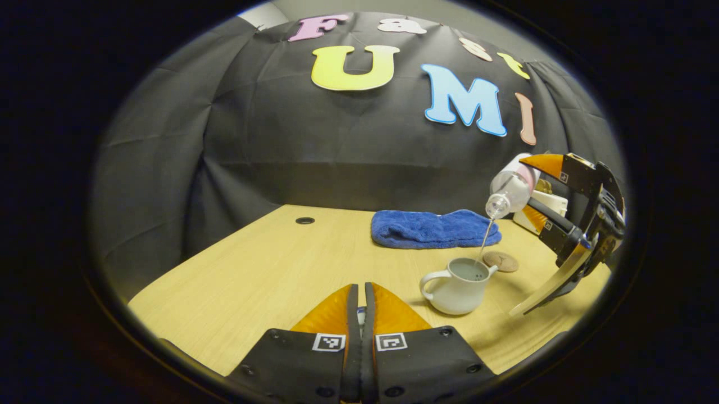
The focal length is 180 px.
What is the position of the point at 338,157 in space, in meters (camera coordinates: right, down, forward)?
(-0.073, -0.192, 0.587)

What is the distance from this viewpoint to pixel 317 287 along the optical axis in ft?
0.794

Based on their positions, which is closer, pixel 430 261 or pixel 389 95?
pixel 430 261

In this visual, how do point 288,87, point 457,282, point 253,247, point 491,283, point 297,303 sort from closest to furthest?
point 457,282
point 297,303
point 491,283
point 253,247
point 288,87

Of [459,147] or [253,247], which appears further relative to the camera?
[459,147]

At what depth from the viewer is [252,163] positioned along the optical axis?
575 mm

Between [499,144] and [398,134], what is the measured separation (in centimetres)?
44.8

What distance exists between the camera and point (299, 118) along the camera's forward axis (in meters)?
0.535

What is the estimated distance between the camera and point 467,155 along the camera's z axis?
56.8cm

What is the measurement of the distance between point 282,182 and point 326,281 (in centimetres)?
49.0

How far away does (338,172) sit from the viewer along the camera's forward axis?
0.605m

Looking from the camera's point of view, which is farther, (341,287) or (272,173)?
(272,173)

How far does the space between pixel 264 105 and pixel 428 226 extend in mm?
724

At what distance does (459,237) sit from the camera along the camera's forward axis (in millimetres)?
392

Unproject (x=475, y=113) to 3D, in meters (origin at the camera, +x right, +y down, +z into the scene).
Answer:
(0.458, -0.425, 0.511)

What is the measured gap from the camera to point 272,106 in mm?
504

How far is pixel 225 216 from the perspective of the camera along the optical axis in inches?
24.68

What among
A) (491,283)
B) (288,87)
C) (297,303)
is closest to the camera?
(297,303)

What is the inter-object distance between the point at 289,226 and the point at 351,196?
259mm

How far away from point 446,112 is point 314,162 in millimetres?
533

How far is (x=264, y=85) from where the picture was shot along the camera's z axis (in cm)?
46.4

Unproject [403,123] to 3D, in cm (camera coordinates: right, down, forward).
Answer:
(15.0, -33.2, 55.0)

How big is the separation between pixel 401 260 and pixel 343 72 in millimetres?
712
